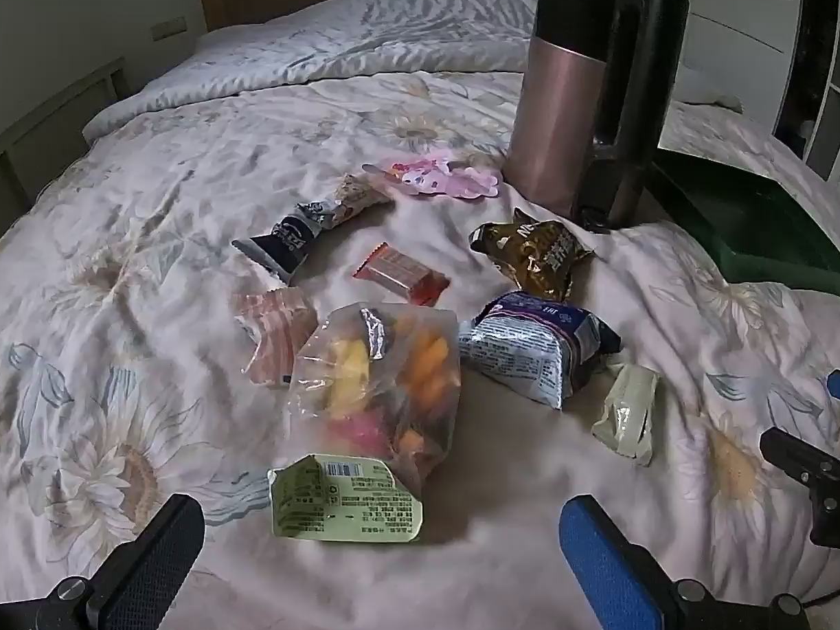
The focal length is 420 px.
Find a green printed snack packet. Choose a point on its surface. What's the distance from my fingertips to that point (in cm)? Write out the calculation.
Where the fingertips would meet: at (376, 486), depth ≈ 13.1 cm
Green printed snack packet: at (345, 497), depth ≈ 17.1 cm
Forward = object depth − fingertip depth = 17.1 − 13.1 = 4.0 cm
Right of the fingertips ≈ -1.3 cm
Down from the fingertips ≈ 1.6 cm
Total distance = √(forward² + right² + down²) = √(4.0² + (-1.3)² + 1.6²) = 4.5 cm
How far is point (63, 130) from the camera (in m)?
1.005
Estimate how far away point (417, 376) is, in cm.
18.5
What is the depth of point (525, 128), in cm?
31.9
